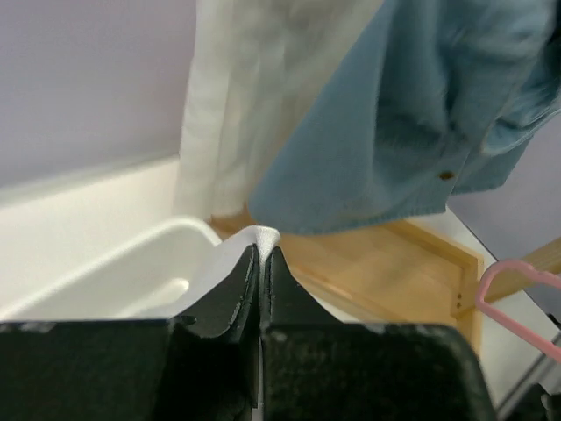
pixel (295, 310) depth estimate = 3.1 inches
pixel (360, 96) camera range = 11.0 inches
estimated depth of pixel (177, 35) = 21.9 inches
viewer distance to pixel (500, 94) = 11.0 inches
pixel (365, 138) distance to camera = 12.4 inches
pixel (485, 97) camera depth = 11.4 inches
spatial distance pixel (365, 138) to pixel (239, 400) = 11.0 inches
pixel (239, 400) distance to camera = 2.8 inches
